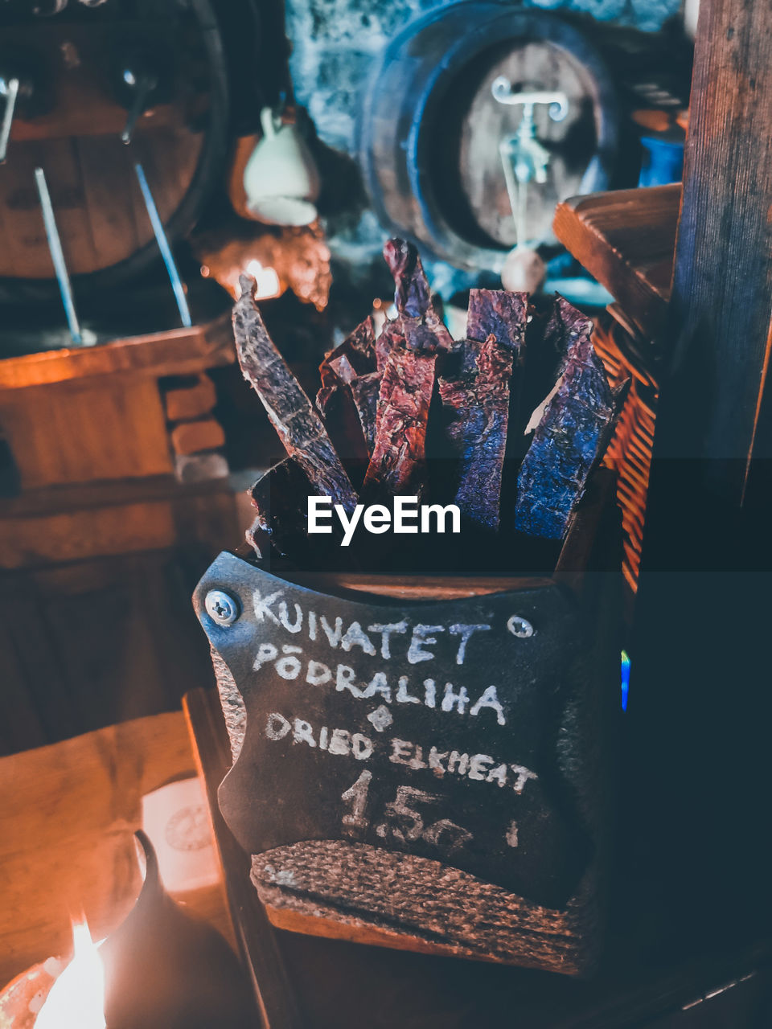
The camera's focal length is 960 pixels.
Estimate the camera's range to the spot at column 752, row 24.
39.2cm

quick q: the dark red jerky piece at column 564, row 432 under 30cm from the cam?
No

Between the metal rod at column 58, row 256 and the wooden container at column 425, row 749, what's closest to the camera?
The wooden container

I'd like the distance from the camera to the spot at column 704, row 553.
46.6cm

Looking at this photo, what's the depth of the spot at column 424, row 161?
94.8cm

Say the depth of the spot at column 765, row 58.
39.3cm

